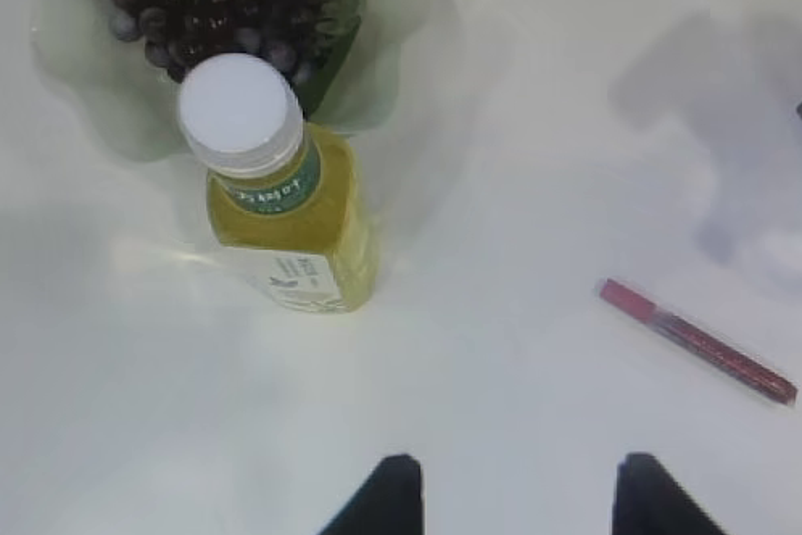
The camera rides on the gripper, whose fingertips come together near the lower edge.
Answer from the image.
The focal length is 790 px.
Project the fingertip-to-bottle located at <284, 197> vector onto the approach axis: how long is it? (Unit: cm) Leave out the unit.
20.6
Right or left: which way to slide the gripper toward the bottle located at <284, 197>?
left
